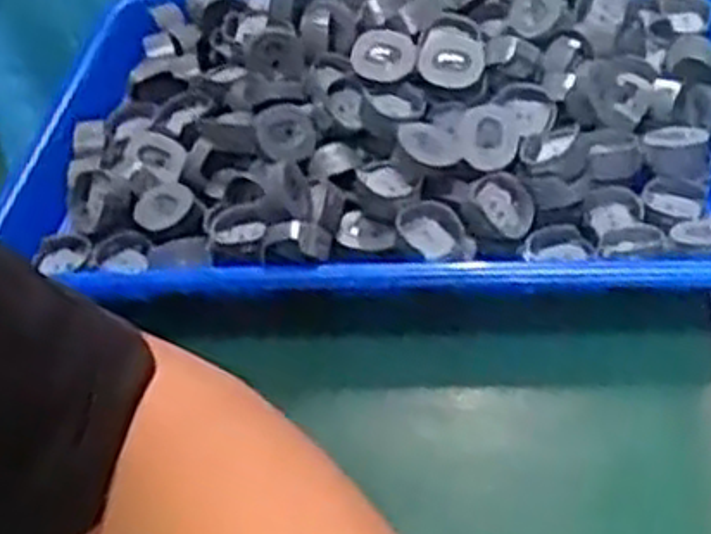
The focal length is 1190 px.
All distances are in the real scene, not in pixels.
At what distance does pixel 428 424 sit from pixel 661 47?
244mm

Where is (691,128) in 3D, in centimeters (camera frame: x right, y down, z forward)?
(14.8, -6.1, 51.7)

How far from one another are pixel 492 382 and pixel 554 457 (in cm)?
4.9

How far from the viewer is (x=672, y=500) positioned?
40.1 centimetres

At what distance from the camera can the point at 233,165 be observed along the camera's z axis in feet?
1.770

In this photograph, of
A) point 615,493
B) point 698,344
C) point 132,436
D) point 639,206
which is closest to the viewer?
point 132,436

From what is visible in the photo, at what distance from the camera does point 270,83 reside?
0.554 m

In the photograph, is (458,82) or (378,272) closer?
(378,272)

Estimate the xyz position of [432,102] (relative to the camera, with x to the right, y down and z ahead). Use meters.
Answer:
(0.033, -0.071, 0.517)

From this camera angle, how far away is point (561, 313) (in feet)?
1.575

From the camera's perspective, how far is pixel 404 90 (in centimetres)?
52.1

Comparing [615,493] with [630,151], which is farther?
[630,151]

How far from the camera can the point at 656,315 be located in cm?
46.7

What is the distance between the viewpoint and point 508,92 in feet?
1.752

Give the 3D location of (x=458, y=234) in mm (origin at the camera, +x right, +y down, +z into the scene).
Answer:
(42, -13, 487)

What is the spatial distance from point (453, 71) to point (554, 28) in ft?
0.228

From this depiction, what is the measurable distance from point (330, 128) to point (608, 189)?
12.4 centimetres

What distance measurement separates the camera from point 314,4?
1.946 feet

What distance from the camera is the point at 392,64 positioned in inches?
20.70

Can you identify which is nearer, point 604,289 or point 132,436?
point 132,436

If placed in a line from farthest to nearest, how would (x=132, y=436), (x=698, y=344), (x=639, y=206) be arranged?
(x=639, y=206)
(x=698, y=344)
(x=132, y=436)

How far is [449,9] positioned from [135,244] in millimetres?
184

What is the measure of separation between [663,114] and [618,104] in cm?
3.2
